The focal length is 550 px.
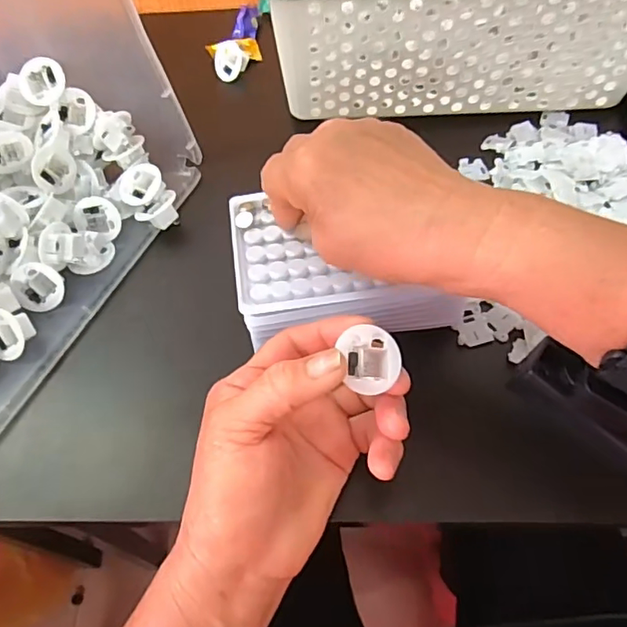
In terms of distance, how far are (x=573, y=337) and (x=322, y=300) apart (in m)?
0.13

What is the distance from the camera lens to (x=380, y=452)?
25.9 cm

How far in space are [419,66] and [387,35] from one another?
3.7 centimetres

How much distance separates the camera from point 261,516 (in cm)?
24.8

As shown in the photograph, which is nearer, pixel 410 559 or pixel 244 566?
pixel 244 566

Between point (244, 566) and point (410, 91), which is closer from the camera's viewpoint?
point (244, 566)

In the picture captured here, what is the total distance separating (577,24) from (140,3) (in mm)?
419

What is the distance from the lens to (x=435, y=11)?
14.19 inches

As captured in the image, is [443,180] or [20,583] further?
[20,583]

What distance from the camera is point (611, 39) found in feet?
1.27

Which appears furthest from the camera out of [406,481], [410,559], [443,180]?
[410,559]

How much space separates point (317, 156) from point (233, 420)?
125mm

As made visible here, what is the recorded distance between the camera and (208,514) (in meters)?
0.25

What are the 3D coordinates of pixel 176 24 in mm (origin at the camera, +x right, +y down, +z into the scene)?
(-131, -277, 510)

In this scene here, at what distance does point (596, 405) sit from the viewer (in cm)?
24.6

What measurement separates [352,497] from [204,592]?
11.5 centimetres

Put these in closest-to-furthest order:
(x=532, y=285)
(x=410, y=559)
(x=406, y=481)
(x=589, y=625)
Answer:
(x=532, y=285)
(x=406, y=481)
(x=589, y=625)
(x=410, y=559)

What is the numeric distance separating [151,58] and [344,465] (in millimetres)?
284

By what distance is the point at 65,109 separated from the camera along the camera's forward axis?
1.273ft

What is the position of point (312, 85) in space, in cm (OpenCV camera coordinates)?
(-0.1, -17.6, 41.5)

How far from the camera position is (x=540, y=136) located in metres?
0.42

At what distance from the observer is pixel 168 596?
250mm

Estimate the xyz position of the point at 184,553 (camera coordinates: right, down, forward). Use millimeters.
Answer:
(-59, 110, 253)
